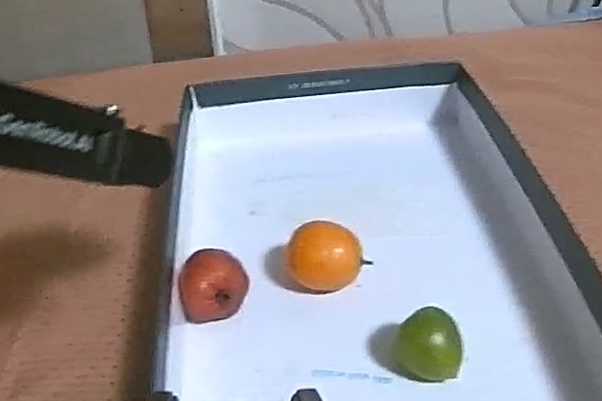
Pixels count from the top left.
If the red fruit near (210, 282) got shoved toward the green fruit near (429, 347), would it move to the right from the camera's view? -> Yes
If this photo were rotated 180 degrees, would the green fruit near (429, 347) end up to the left or right of the red fruit near (210, 282)? -> Left
If the picture loses rows of pixels from its top, does the red fruit near (210, 282) outlast the green fruit near (429, 347)? -> No
